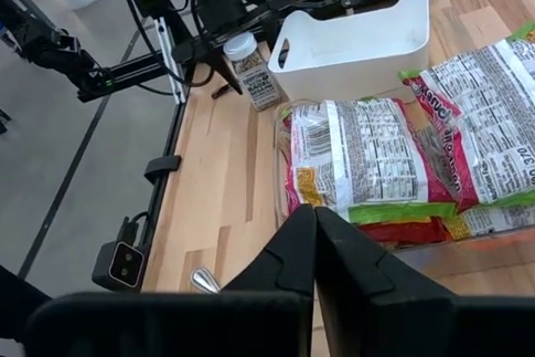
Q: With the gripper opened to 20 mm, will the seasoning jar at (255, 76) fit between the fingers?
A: no
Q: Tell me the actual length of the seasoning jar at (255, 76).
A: ~109 mm
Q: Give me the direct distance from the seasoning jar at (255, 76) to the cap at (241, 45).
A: ~46 mm
